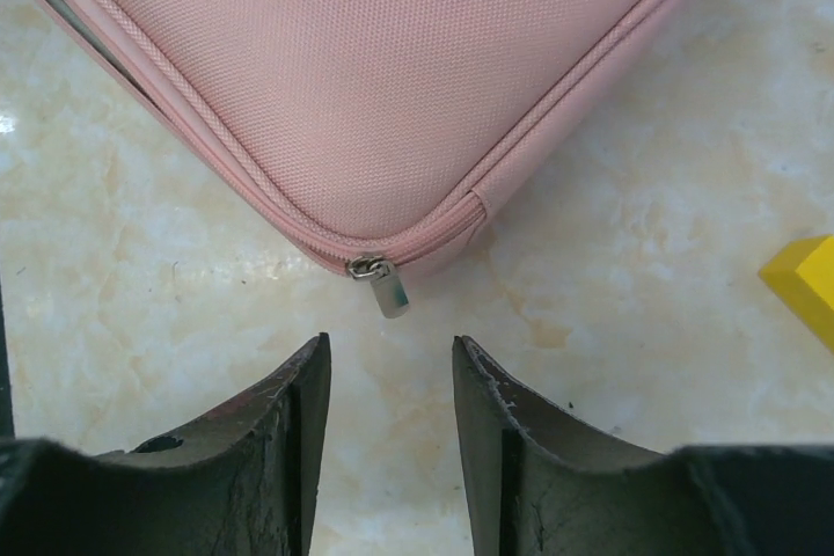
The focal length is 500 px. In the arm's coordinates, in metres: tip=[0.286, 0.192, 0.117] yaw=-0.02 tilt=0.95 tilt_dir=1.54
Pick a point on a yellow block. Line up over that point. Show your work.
Yellow block: at (802, 272)
Spot straight below the gripper: (391, 339)
Gap right in the picture: about 0.186 m
Gap up in the picture: about 0.032 m
Picture right, in the arm's axes = (cos(yaw), sin(yaw)) = (cos(-0.02), sin(-0.02)) = (1.000, -0.020)
Picture up, in the arm's axes = (-sin(yaw), cos(yaw)) = (0.020, 1.000)
Move = gap right * picture right + gap up * picture up = 0.186 * (1.000, -0.020) + 0.032 * (0.020, 1.000) = (0.187, 0.028) m
Goal = tip + move = (0.286, 0.192) + (0.187, 0.028) = (0.473, 0.220) m
Distance to move = sqrt(0.187^2 + 0.028^2) = 0.189 m
Already lined up (within 0.02 m)? 0.189 >= 0.02, so no
